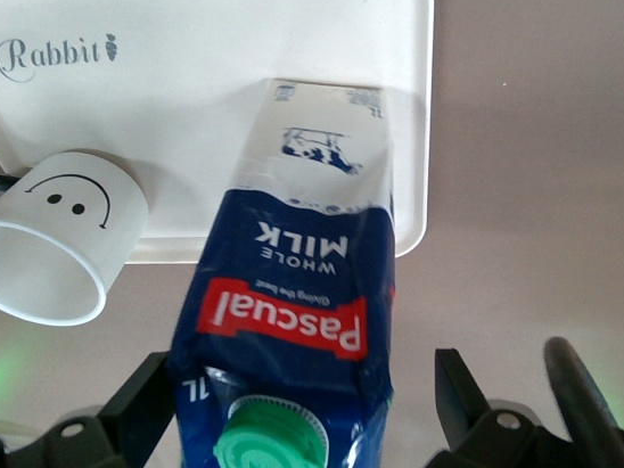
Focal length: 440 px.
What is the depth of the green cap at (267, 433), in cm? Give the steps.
Actual size: about 2.6 cm
Edge pixels: (221, 433), (318, 433)
Apparent size = 318 - 221 = 97 px
Depth = focal length * actual size / apparent size = 440 * 2.6 / 97 = 11.8 cm
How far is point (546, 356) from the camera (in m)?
0.114
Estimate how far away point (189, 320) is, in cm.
13.3
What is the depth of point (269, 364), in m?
0.125
